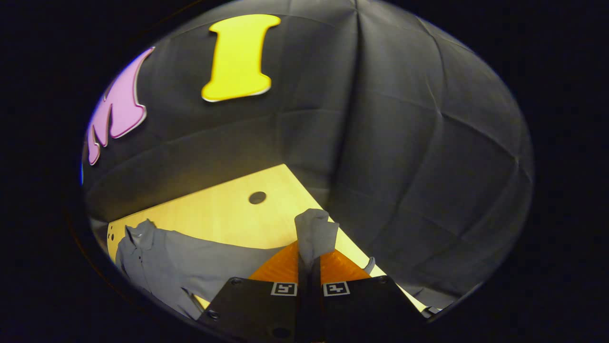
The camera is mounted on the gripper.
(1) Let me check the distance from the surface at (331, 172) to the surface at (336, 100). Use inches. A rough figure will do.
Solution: 13
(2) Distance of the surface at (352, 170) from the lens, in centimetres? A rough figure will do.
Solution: 57
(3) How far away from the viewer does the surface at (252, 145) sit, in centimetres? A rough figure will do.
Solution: 46
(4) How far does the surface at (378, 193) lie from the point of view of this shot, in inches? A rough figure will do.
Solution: 21
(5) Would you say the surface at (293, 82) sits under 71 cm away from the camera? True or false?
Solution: True.
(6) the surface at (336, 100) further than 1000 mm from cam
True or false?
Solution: False.
